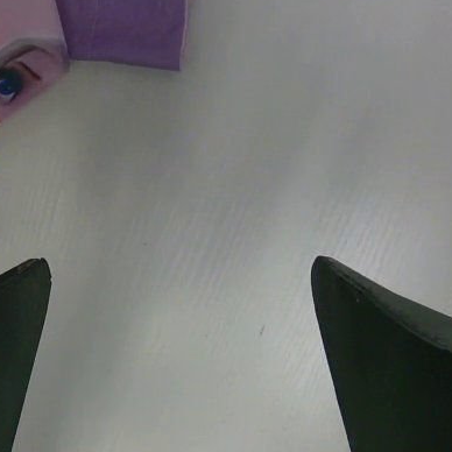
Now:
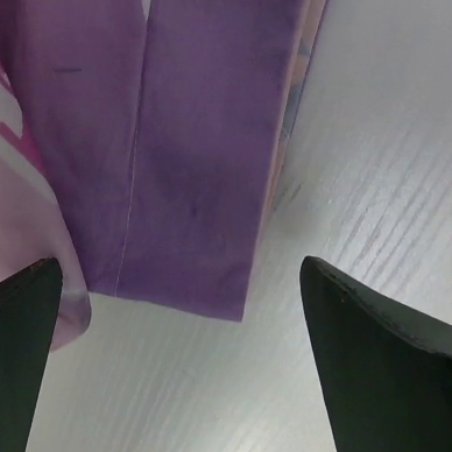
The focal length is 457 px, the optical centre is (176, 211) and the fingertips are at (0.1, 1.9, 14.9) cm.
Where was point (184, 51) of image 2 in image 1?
out of view
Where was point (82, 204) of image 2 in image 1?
out of view
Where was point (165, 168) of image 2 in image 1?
out of view
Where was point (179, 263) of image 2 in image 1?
[133, 28]
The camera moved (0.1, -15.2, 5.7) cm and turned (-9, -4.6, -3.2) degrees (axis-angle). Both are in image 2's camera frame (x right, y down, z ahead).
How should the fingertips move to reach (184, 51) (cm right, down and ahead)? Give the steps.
In image 1: out of view, so can't triangulate
Estimated depth: about 14.3 cm
Right of the camera = (x - centre x) * depth / focal length = (184 - 176) * 14.3 / 457 = 0.3 cm
Down from the camera = (y - centre y) * depth / focal length = (51 - 211) * 14.3 / 457 = -5.0 cm
From the fingertips = (right, down, depth) - fingertips = (0.3, -5.0, 14.3) - (0.1, 1.9, 14.9) = (0.2, -6.9, -0.6) cm
Between the fingers? no
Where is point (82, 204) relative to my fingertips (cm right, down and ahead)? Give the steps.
In image 1: out of view, so can't triangulate
Estimated depth: about 16.4 cm
Right of the camera = (x - centre x) * depth / focal length = (82 - 176) * 16.4 / 457 = -3.4 cm
Down from the camera = (y - centre y) * depth / focal length = (204 - 211) * 16.4 / 457 = -0.3 cm
From the fingertips = (right, down, depth) - fingertips = (-3.4, -0.3, 16.4) - (0.1, 1.9, 14.9) = (-3.5, -2.2, 1.5) cm
Between the fingers? no
